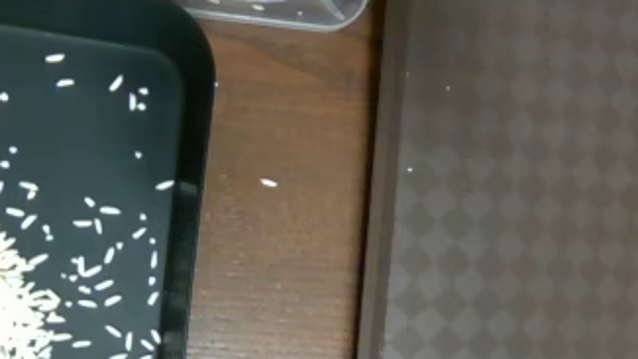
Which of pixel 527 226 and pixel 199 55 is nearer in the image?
pixel 199 55

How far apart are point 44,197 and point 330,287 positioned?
0.378ft

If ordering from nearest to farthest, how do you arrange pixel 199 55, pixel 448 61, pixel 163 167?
pixel 199 55 → pixel 163 167 → pixel 448 61

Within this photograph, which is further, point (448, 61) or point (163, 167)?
point (448, 61)

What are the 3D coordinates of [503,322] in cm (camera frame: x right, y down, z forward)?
(8.3, 6.4, 27.8)

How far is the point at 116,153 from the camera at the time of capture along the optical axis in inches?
9.69

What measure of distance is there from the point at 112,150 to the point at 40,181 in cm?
2.8

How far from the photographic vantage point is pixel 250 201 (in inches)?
10.14

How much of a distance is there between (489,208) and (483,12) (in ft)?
0.28

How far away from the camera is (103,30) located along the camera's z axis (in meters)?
0.24

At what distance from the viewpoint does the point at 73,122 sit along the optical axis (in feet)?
0.80

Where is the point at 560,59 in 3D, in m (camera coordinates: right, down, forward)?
(0.109, -0.054, 0.287)

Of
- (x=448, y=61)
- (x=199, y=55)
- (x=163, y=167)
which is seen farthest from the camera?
(x=448, y=61)

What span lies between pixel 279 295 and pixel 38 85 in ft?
0.39

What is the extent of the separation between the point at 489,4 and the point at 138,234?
176 millimetres

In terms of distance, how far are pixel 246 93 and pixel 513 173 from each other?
0.12m

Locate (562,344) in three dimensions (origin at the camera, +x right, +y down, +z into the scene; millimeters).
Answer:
(112, 76, 283)

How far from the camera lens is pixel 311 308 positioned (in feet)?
0.86

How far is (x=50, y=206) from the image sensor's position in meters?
0.24

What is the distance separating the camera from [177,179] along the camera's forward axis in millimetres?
250

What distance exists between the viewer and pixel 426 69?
0.896ft

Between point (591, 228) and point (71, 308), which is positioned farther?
point (591, 228)

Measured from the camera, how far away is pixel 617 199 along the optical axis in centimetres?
29.1
